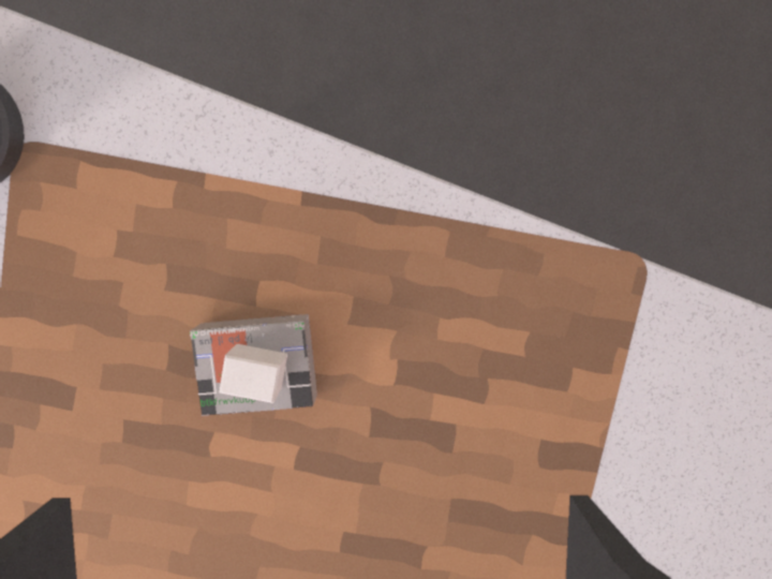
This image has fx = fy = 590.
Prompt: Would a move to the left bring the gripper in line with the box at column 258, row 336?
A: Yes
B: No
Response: A

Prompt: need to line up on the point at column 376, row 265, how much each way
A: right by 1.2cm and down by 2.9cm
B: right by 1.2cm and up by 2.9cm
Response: B

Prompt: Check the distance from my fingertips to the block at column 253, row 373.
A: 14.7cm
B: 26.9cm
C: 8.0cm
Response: B

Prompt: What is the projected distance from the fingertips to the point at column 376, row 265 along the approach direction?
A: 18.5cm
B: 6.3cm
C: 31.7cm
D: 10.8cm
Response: C

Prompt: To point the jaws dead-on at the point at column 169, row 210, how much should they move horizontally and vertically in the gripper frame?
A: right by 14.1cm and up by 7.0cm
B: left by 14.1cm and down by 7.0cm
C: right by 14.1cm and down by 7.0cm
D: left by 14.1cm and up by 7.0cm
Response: D

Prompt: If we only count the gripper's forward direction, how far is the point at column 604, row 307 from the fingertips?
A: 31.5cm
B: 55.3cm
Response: A

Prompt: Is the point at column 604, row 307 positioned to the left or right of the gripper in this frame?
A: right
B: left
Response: A

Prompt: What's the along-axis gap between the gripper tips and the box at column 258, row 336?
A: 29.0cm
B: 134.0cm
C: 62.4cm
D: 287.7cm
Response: A

